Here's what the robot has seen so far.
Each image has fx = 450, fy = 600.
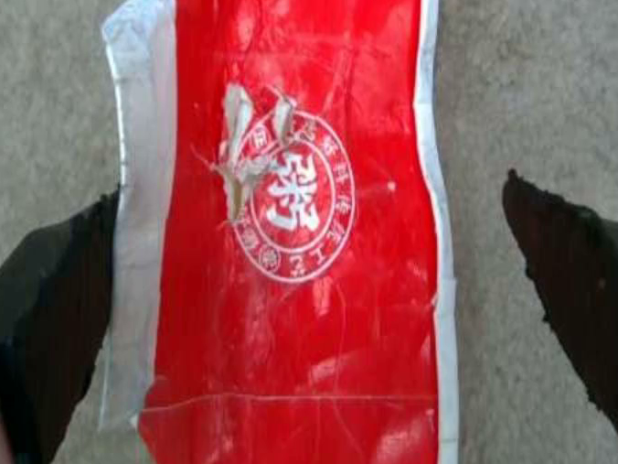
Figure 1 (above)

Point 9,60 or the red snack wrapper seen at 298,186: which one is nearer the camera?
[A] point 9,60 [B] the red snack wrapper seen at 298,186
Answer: [B]
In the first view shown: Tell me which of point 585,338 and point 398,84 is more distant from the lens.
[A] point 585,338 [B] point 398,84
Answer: [B]
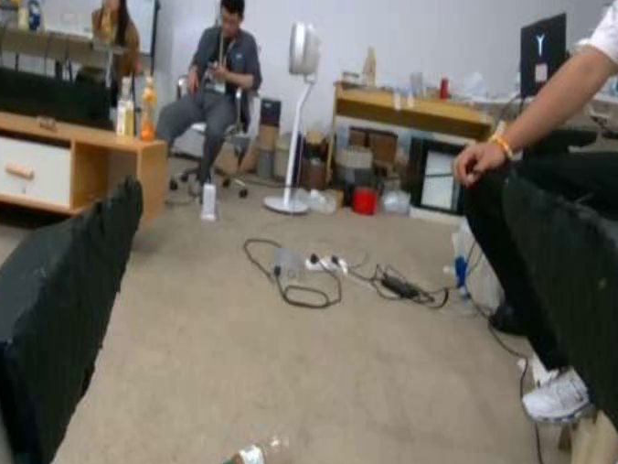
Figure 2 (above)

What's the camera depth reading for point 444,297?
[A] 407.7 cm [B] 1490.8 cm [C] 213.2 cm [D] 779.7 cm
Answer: [C]
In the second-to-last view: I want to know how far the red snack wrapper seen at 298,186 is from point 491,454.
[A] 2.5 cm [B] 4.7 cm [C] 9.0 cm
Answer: [C]
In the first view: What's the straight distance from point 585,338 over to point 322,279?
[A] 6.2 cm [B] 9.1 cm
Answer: [A]
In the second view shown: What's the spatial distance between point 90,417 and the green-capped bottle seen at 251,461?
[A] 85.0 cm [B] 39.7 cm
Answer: [B]
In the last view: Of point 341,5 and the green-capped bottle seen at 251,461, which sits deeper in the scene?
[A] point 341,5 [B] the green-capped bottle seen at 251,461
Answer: [A]
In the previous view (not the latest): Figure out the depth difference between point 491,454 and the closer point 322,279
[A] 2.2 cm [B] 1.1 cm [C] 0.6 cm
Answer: [A]
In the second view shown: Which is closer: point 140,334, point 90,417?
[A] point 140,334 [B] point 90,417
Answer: [B]
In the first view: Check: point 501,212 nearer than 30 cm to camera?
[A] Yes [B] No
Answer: [A]
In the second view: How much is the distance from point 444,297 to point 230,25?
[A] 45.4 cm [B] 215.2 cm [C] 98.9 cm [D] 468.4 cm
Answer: [B]
